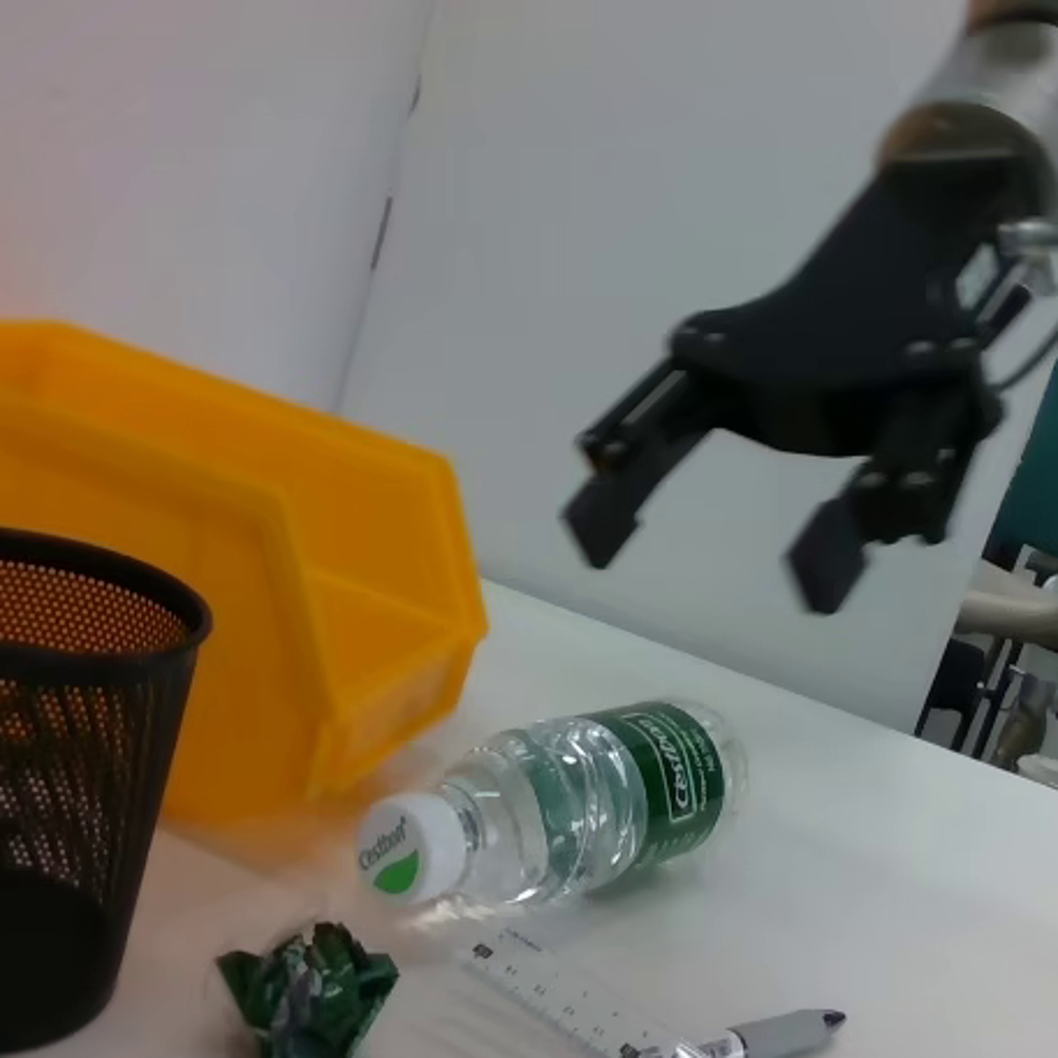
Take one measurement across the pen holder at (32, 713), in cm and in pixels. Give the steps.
Physical size ≈ 12.9 cm
Edge pixels: (32, 533), (32, 1047)
Size in the image = 1047 − 533 = 514 px
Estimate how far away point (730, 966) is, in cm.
48.3
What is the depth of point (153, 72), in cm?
60.1
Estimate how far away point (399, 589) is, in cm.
55.8
